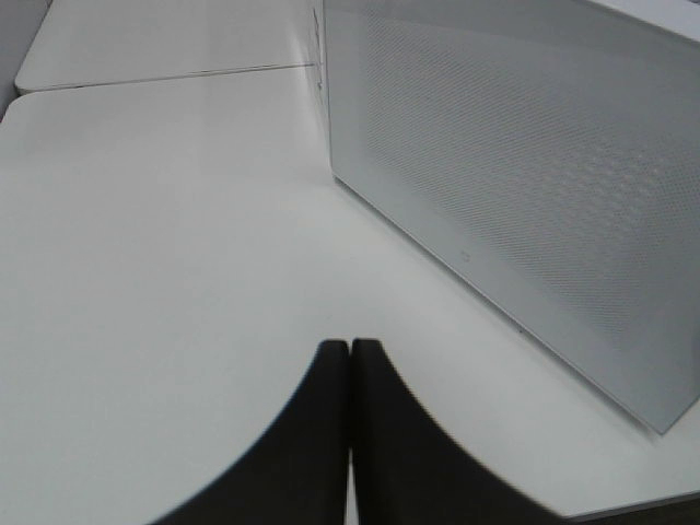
Tell me the distance from the camera to pixel (101, 450). Give it in cm. A rough figure will do. Tell me briefly. -> Approximately 37 cm.
I'd like the distance from the camera to pixel (73, 210). Give it in cm. A rough figure will do. Tell me briefly. -> Approximately 53 cm.
What is the direct line distance between pixel (550, 147) and pixel (596, 112), in cm? A rough figure will do. Tell me briefly. -> Roughly 4 cm.
Find the real distance, not the image one, between pixel (411, 96) and pixel (400, 276). Give it in cm. A rough figure will do. Tell me briefly. -> Looks like 15 cm.
